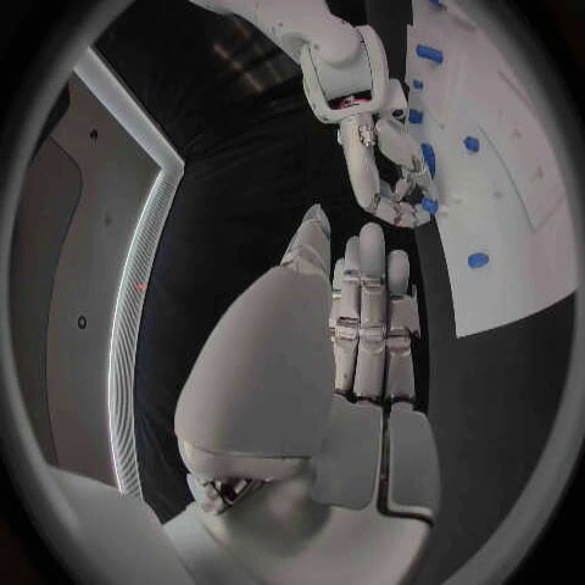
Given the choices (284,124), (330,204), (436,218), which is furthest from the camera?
(284,124)

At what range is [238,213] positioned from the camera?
0.91 m

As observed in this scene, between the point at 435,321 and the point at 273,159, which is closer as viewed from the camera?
the point at 435,321

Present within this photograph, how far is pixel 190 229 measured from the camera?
106.3 centimetres

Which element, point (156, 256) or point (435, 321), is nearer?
point (435, 321)

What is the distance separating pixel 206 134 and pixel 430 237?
1851 millimetres

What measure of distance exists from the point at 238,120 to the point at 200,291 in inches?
48.05

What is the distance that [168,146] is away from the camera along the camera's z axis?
114.9cm

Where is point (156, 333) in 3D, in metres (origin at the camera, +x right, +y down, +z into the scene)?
(-1.060, 0.247, 0.968)

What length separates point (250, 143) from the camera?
3.473ft

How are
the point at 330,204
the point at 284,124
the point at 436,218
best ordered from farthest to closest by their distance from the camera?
the point at 284,124 → the point at 330,204 → the point at 436,218

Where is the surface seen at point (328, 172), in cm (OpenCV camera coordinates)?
(16.3, -49.6, 75.8)

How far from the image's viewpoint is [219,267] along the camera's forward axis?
33.85 inches

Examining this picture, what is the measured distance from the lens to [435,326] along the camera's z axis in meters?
0.25

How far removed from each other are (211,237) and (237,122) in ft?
3.03

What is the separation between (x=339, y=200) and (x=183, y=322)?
1.04 m

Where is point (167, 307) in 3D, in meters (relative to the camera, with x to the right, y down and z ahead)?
(-0.924, 0.087, 0.967)

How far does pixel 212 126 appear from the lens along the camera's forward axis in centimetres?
112.1

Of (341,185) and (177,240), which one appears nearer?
(341,185)

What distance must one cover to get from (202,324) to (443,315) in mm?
987

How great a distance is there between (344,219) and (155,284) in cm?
148.9

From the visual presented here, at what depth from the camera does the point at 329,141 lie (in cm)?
80.8

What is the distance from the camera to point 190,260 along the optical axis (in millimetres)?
976
